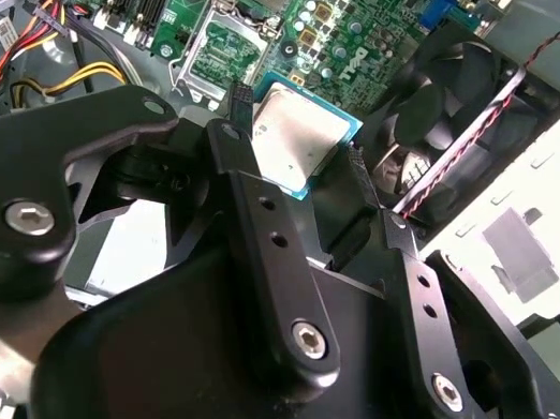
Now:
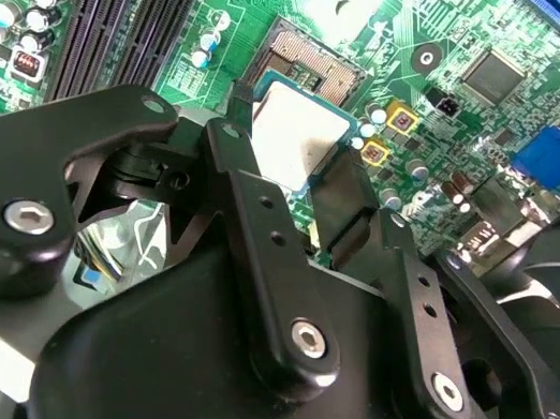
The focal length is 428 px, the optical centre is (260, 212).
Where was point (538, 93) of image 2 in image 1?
out of view
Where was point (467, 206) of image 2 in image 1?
[390, 52]
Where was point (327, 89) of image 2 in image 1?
out of view
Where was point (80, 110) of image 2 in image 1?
on the gripper
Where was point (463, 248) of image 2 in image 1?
hidden
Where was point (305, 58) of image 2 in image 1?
out of view
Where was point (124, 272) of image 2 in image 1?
hidden
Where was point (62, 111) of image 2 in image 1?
on the gripper
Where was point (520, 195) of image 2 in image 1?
hidden
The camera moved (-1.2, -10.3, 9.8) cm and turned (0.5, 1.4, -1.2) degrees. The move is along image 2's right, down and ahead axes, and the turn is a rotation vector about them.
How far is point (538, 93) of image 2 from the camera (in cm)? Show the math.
Match in image 1: out of view, so can't triangulate
Depth by eye ≈ 17.6 cm
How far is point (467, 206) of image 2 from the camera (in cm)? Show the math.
Match in image 1: (390, 52)
Lens distortion: small
Without the rotation = (390, 52) rotated by (-0.5, -1.4, 1.2) degrees = (382, 60)
Parallax in y = 60 - 206 = -146 px
Pixels from centre = 60 - 212 = -152 px
Depth = (focal length × move down - pixels from centre × move ahead) / parallax = (428 × (-10.3) - (-152) × 9.8) / (-146) = (-4408.4 - (-1489.6)) / (-146) = -2918.8 / (-146) = 20.0 cm
